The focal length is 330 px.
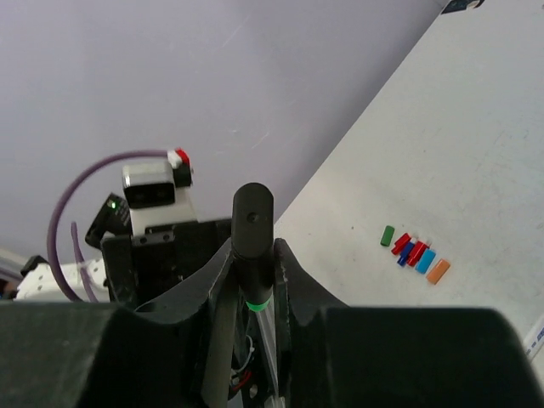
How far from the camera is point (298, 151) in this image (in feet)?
2.666

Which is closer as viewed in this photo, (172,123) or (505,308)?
(505,308)

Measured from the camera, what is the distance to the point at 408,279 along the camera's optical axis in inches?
16.94

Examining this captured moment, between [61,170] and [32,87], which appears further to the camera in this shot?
[61,170]

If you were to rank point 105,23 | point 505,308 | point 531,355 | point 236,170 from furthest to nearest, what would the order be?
1. point 236,170
2. point 105,23
3. point 505,308
4. point 531,355

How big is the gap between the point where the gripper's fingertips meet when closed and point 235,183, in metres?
0.673

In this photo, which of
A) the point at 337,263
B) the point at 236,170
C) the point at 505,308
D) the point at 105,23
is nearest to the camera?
the point at 505,308

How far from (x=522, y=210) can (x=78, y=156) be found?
0.780 meters

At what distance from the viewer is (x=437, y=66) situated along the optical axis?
62.2cm

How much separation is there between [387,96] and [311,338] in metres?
0.760

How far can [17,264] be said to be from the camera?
74.6 centimetres

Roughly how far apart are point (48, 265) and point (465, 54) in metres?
0.765

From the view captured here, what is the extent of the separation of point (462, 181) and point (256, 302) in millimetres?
413

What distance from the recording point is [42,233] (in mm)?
758

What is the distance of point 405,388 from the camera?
0.030 meters

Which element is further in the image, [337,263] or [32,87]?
[32,87]

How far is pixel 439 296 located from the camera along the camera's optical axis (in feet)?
1.262

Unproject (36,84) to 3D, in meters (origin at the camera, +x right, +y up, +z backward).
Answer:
(-0.456, 0.241, -0.636)

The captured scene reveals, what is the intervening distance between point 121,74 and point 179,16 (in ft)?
0.536

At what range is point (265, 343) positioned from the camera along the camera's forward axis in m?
0.591

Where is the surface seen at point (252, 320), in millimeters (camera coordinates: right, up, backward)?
(-37, -212, -632)

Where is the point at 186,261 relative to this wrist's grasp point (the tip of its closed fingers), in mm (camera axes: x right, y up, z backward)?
(-57, -22, -96)

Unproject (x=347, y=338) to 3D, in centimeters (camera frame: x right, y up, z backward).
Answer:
(0.7, -1.3, -3.2)

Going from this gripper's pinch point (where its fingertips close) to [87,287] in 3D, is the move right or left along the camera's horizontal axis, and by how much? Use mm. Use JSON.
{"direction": "left", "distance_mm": 240}

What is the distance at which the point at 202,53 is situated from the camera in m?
0.683

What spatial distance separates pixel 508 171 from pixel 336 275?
28.3 cm

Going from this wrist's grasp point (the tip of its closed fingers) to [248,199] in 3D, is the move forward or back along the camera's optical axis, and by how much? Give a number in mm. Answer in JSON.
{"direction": "back", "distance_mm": 52}
